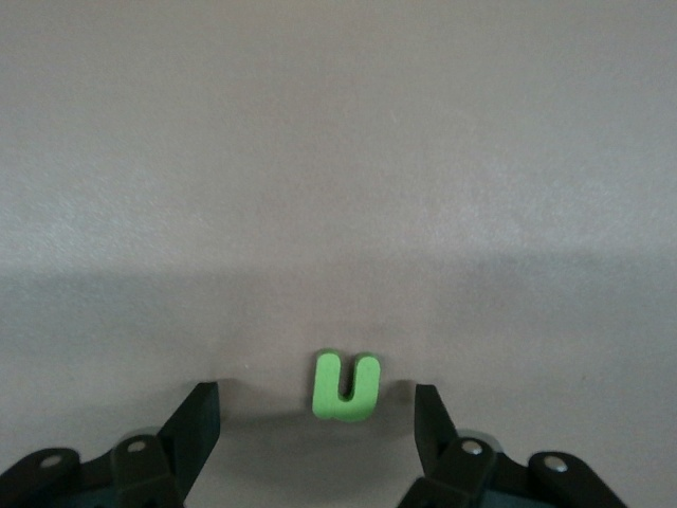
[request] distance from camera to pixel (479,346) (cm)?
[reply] 15.8 cm.
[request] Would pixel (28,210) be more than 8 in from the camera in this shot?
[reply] No.
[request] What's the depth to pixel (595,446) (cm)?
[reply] 16.0 cm.
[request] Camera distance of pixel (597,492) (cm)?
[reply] 9.1 cm.
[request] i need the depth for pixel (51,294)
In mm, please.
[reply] 151 mm.
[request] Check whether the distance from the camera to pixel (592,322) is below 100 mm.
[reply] No.
